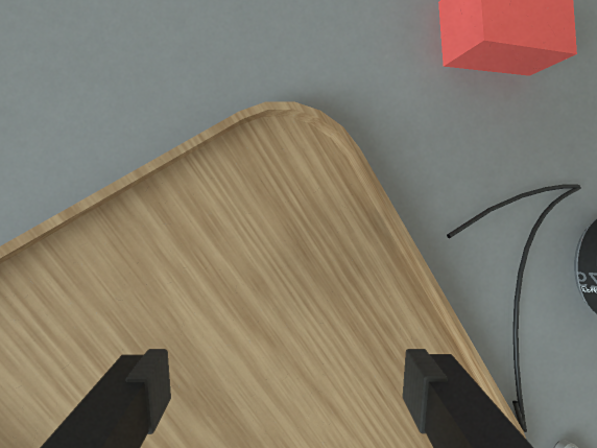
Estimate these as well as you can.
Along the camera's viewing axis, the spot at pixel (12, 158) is 14.6 centimetres out.
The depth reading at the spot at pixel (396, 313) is 20.9 centimetres.
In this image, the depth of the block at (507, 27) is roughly 21.2 centimetres.
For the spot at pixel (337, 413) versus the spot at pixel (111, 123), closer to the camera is the spot at pixel (111, 123).
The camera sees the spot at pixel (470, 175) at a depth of 23.9 centimetres.
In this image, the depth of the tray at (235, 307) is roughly 17.4 centimetres.
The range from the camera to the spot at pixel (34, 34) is 15.1 centimetres.
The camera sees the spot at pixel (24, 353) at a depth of 14.1 centimetres.
